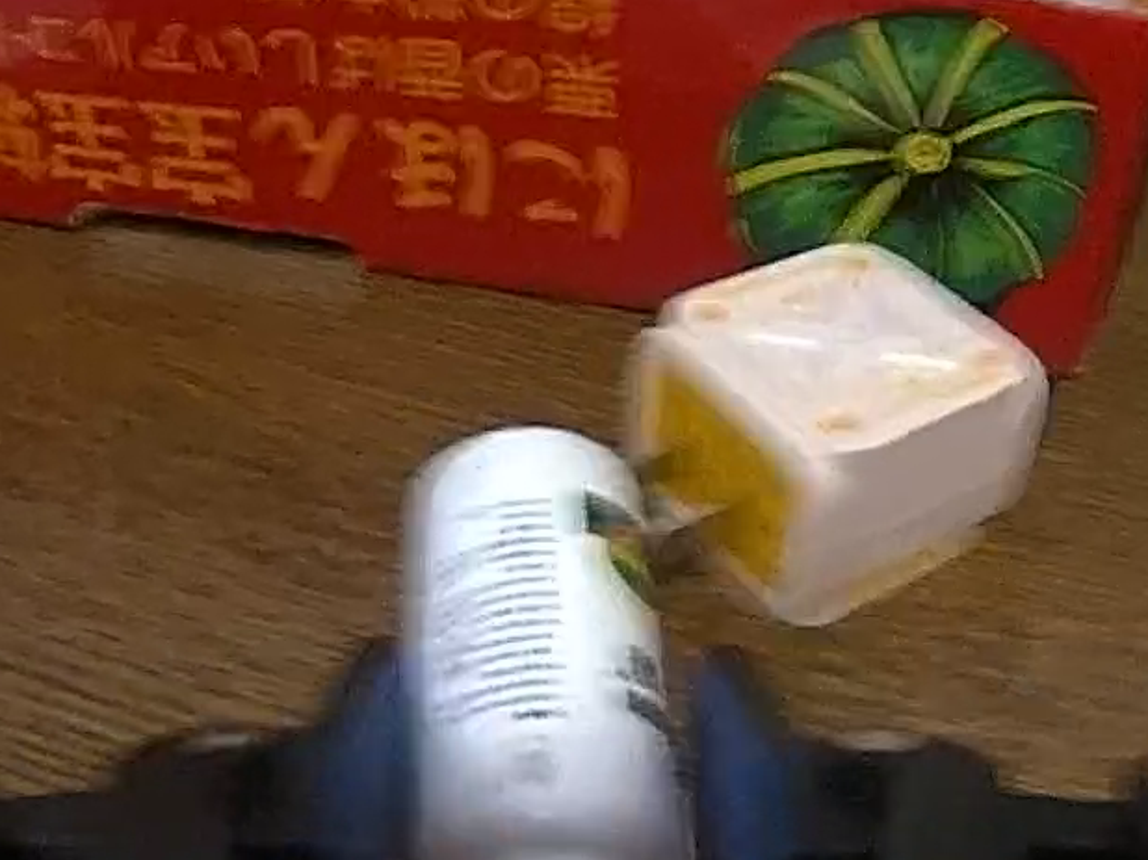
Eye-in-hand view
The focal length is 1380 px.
**Question:** Would the cream square container @ (838, 426) be too wide to fit between fingers spread 84 millimetres apart?
**Answer:** no

**Question:** In the wrist camera image, does the cream square container @ (838, 426) need to be moved right or left to be at the white bottle?
**Answer:** left

**Question:** in the picture, is the cream square container @ (838, 426) down or up relative to the white bottle?
**Answer:** up

